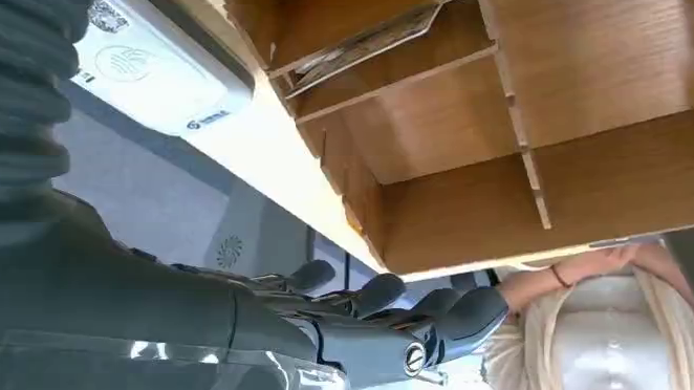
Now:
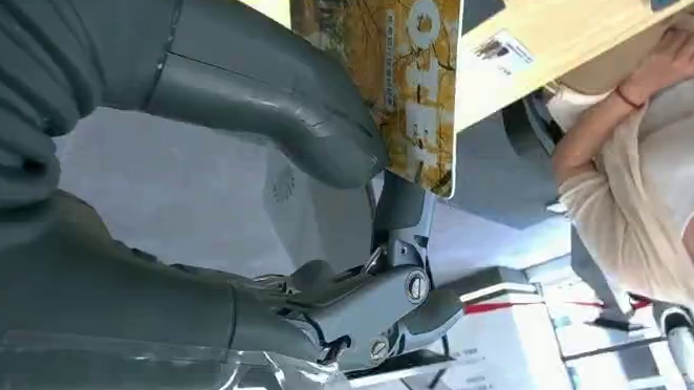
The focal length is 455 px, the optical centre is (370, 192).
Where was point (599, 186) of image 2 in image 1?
[516, 342]
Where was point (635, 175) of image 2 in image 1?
[546, 345]
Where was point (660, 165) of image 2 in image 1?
[568, 345]
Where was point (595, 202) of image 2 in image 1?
[509, 357]
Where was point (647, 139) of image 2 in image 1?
[564, 318]
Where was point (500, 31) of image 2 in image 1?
hidden
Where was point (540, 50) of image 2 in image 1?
hidden
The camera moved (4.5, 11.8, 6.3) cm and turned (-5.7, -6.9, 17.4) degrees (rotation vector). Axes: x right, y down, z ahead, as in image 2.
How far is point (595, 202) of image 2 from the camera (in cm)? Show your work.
Match in image 1: (509, 357)
Lens distortion: small
Without the rotation = (509, 357) rotated by (5.7, 6.9, -17.4) degrees = (604, 257)
Parallax in y = 257 - 202 = 55 px
Pixels from centre = 257 - 192 = 65 px
Depth = (focal length · move down - pixels from centre · move ahead) / parallax = (455 · 11.8 - 65 · 6.3) / 55 = (5369 - 409.5) / 55 = 4959.5 / 55 = 90.2 cm
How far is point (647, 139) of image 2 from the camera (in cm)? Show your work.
Match in image 1: (564, 318)
Lens distortion: small
Without the rotation = (564, 318) rotated by (5.7, 6.9, -17.4) degrees = (652, 203)
Parallax in y = 203 - 139 = 64 px
Pixels from centre = 203 - 192 = 11 px
Depth = (focal length · move down - pixels from centre · move ahead) / parallax = (455 · 11.8 - 11 · 6.3) / 64 = (5369 - 69.3) / 64 = 5299.7 / 64 = 82.8 cm
